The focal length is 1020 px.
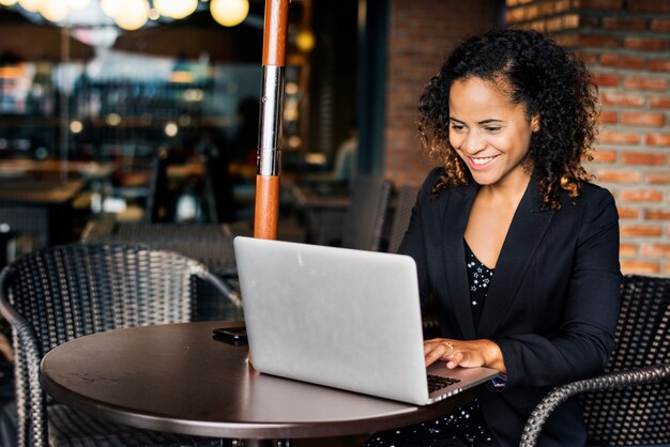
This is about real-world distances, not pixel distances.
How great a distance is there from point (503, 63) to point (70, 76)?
734cm

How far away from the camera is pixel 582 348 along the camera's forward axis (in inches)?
87.5

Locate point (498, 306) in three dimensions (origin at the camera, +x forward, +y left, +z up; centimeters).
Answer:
(242, -39, -20)

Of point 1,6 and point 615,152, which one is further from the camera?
point 1,6

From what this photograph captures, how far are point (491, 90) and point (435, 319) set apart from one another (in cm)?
88

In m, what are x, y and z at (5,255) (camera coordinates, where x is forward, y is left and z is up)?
(7.27, 2.35, -0.23)

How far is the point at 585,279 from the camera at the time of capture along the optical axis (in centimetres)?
232

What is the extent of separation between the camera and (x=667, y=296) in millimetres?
2855

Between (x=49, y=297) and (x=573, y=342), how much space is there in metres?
1.60

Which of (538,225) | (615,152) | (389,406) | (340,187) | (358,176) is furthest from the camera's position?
(340,187)

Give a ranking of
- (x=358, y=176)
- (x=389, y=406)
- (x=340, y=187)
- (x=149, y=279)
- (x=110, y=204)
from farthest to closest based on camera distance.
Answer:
1. (x=110, y=204)
2. (x=340, y=187)
3. (x=358, y=176)
4. (x=149, y=279)
5. (x=389, y=406)

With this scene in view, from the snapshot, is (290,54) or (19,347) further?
(290,54)

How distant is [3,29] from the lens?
898cm

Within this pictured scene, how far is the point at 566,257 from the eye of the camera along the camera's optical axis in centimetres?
239

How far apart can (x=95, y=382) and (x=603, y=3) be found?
2.99m

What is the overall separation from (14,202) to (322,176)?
3.87 meters

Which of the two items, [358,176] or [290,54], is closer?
[358,176]

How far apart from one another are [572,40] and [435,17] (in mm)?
4192

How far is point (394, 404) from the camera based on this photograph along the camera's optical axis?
1837 millimetres

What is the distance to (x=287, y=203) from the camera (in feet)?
30.8

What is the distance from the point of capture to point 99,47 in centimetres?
913

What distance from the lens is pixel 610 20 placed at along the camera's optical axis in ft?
13.9

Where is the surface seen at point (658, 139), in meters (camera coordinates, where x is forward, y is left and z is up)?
(4.36, -1.39, 0.36)
